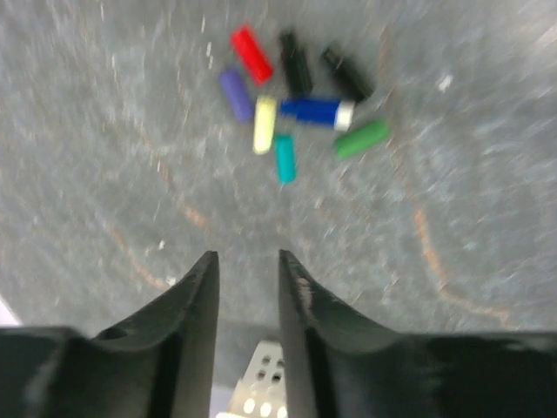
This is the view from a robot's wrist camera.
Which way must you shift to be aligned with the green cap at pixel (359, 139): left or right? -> right
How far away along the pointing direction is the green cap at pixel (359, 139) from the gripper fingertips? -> 8.8 centimeters
